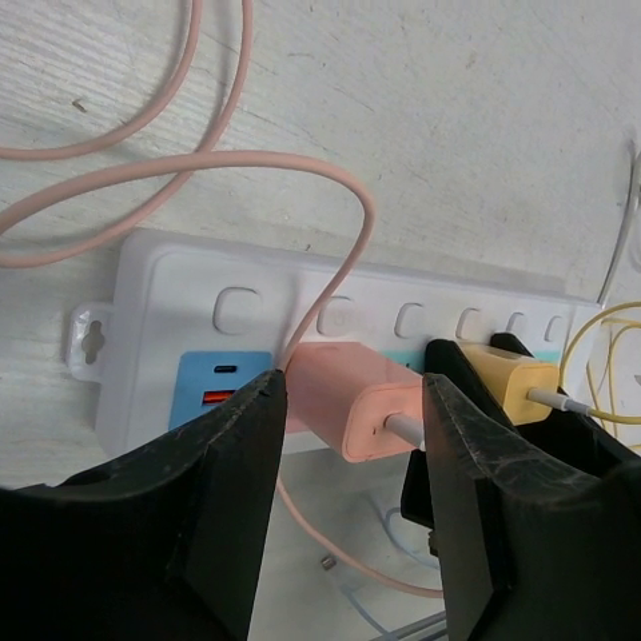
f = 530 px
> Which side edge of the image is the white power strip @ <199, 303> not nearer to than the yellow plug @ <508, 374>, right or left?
right
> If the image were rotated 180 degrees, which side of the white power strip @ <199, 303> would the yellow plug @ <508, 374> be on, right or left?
left
